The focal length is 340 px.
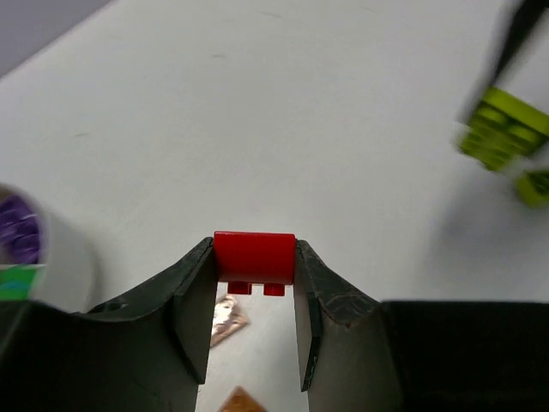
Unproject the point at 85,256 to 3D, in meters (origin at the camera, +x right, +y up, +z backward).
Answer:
(-0.176, -0.045, -0.322)

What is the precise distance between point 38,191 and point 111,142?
3.83 inches

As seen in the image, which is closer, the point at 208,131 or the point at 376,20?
the point at 208,131

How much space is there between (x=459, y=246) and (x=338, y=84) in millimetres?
240

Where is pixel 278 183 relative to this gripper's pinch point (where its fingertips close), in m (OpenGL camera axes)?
(0.017, 0.045, -0.221)

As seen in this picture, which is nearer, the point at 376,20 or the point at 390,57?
the point at 390,57

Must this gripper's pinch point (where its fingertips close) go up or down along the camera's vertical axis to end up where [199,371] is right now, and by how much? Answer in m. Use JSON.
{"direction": "down", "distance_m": 0.033}

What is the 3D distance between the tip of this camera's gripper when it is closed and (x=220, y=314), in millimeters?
180

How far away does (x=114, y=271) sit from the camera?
33.6 cm

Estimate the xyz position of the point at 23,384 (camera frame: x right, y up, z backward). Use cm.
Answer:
(-2.6, -1.9, -3.6)

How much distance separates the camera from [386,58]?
44.3 centimetres

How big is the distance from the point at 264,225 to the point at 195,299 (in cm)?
25.3

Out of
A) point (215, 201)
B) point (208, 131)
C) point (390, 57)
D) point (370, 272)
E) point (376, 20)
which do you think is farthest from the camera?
point (376, 20)

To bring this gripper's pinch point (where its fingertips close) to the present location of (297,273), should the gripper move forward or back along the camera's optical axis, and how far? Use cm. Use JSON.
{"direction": "back", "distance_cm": 2.8}

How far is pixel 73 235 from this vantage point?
31.9cm

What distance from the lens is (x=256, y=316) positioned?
312 millimetres

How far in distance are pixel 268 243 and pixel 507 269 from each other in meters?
0.299

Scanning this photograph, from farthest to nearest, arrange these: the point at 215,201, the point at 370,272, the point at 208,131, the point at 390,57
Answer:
the point at 390,57 → the point at 208,131 → the point at 215,201 → the point at 370,272

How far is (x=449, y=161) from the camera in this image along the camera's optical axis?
0.372 meters

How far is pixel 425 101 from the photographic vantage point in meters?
0.409

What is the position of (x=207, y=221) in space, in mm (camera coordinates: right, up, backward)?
(-64, -13, -355)

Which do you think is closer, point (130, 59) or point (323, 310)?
point (323, 310)

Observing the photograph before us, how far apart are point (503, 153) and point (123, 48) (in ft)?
1.599

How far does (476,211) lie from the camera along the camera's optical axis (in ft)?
1.132

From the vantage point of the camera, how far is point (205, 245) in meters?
0.133

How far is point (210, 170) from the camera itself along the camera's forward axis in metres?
0.382

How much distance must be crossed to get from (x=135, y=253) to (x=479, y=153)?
1.009ft
